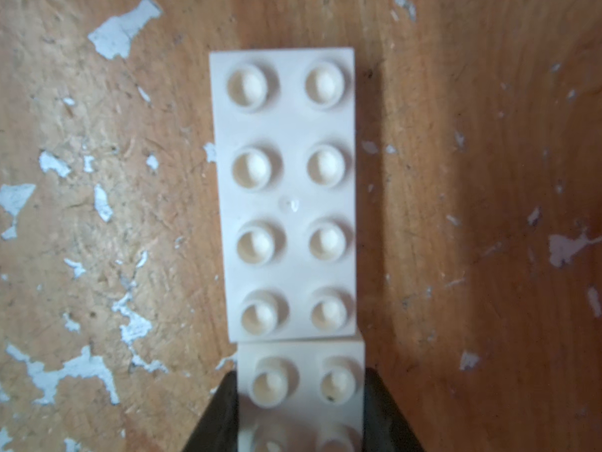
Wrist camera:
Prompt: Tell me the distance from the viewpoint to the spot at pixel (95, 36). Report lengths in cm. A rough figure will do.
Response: Somewhere near 9 cm.

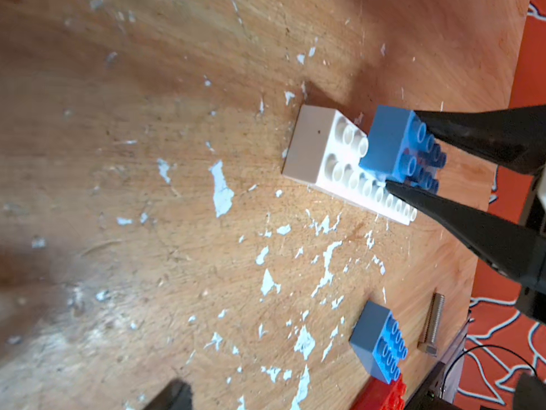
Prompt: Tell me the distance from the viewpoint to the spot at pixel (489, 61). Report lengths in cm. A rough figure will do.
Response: Somewhere near 42 cm.

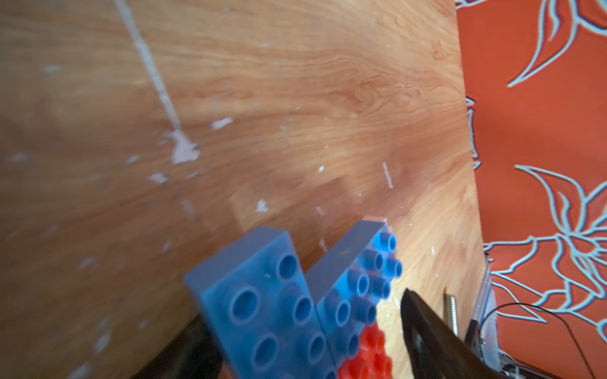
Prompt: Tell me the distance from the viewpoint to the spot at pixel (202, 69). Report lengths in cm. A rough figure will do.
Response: Somewhere near 9 cm.

